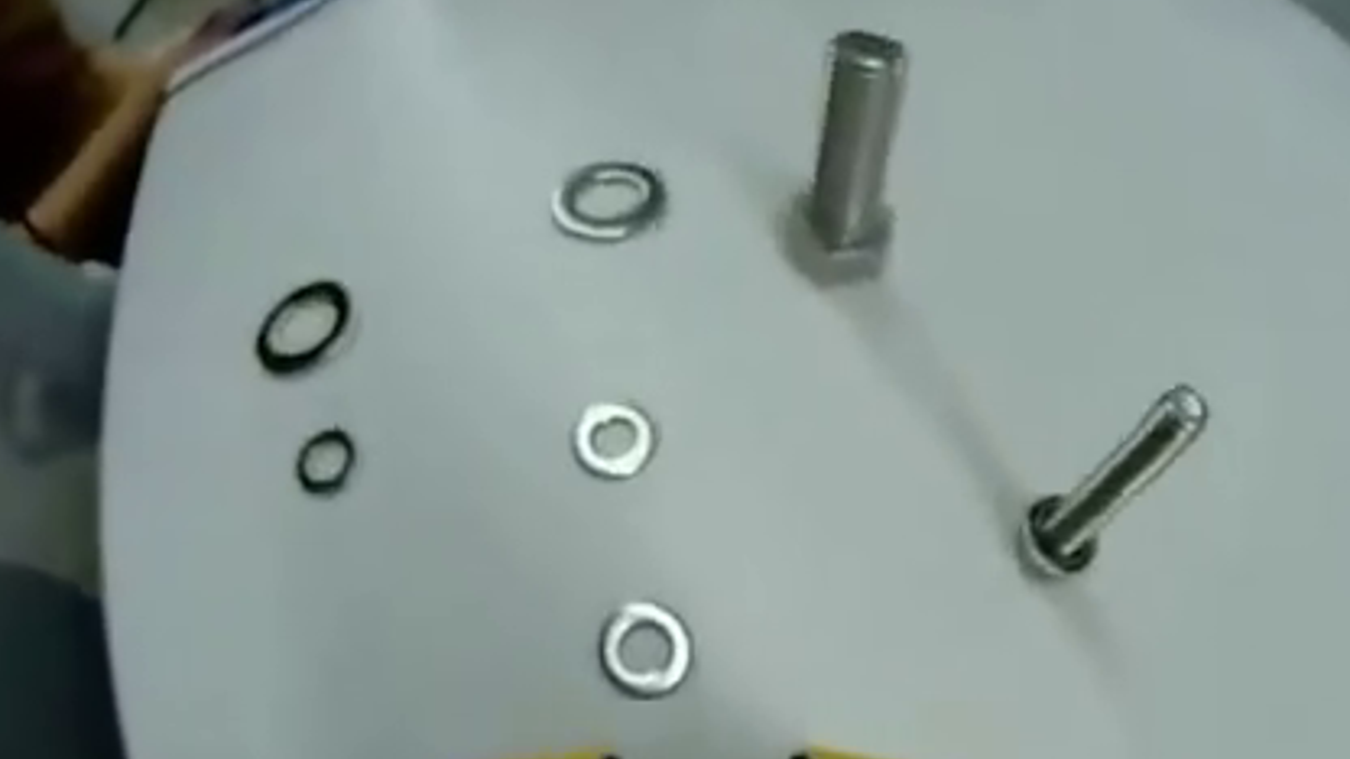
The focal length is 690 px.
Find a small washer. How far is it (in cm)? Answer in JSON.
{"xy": [637, 617], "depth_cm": 14.0}
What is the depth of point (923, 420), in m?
0.162
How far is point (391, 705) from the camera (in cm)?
13.1
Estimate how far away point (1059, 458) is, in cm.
15.5
